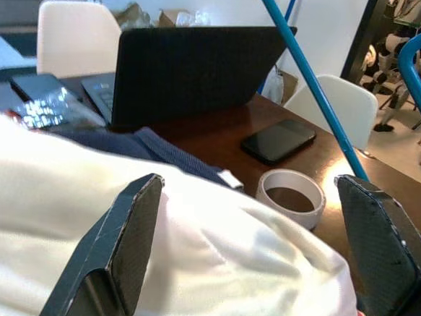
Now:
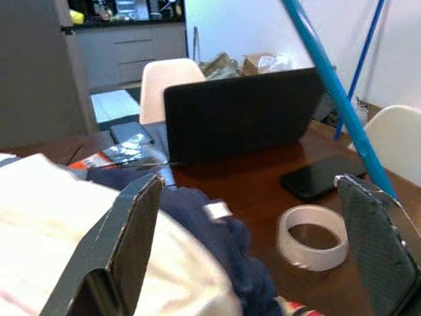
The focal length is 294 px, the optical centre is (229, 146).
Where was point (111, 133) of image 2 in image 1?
[14, 86]
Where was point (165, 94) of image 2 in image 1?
[121, 37]
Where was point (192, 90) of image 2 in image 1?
[154, 36]
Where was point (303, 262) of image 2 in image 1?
hidden
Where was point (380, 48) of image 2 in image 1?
[298, 18]
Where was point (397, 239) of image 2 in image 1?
on the gripper
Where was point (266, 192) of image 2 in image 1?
[230, 157]
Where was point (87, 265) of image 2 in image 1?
on the gripper
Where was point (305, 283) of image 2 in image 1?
hidden
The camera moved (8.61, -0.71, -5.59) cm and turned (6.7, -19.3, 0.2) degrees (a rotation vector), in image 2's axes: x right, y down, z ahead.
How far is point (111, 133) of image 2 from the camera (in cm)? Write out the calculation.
In image 1: (14, 86)
Lens distortion: small
With the camera's turn undone = (14, 86) rotated by (-6.7, 19.3, -0.2) degrees = (142, 128)
Shift in x = 142 - 111 = 31 px
Pixels from centre = 142 - 229 = -87 px
Depth = (focal length · move right - pixels from centre · move ahead) / shift = (294 · 8.61 - (-87) · (-5.59)) / 31 = (2531.34 - 486.33) / 31 = 2045.01 / 31 = 66.0 cm
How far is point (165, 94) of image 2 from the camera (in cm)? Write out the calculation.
In image 1: (121, 37)
Lens distortion: small
With the camera's turn undone = (121, 37) rotated by (-6.7, 19.3, -0.2) degrees = (226, 80)
Shift in x = 226 - 165 = 61 px
Pixels from centre = 226 - 229 = -3 px
Depth = (focal length · move right - pixels from centre · move ahead) / shift = (294 · 8.61 - (-3) · (-5.59)) / 61 = (2531.34 - 16.77) / 61 = 2514.57 / 61 = 41.2 cm
